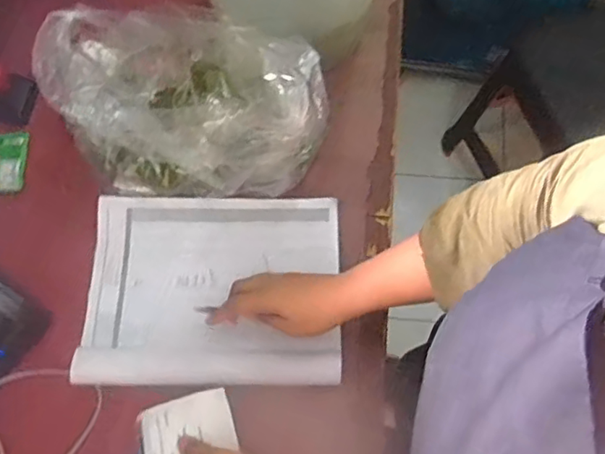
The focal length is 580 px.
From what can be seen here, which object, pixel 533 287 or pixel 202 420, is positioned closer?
pixel 533 287

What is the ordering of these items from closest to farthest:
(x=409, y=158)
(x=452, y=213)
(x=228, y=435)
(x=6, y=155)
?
1. (x=452, y=213)
2. (x=228, y=435)
3. (x=6, y=155)
4. (x=409, y=158)

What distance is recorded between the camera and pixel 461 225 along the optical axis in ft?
1.692

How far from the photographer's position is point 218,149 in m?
0.696

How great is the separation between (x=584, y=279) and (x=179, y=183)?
0.516m

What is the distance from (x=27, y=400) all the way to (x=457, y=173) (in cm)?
122.2

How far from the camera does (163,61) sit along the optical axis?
701mm

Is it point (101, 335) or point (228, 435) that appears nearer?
point (228, 435)

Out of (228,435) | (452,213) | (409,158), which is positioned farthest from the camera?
(409,158)

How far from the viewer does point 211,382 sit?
2.100 ft

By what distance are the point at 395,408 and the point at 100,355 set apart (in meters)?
0.333

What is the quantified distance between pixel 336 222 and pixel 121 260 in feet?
0.869

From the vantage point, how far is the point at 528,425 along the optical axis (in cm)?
28.1

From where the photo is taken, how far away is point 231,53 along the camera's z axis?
0.667 meters

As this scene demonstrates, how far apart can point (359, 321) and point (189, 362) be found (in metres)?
0.197

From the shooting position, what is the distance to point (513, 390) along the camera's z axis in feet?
0.950

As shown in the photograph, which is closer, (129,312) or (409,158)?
(129,312)

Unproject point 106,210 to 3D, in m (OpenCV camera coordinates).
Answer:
(-0.241, -0.020, 0.709)

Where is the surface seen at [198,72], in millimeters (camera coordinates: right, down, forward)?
(-125, -185, 692)

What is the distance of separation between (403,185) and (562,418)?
4.343ft

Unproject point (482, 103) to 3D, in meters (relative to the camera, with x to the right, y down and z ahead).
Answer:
(0.455, -0.312, 1.460)

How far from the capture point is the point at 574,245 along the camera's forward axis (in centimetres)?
32.5

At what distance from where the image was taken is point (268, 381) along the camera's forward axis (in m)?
0.644
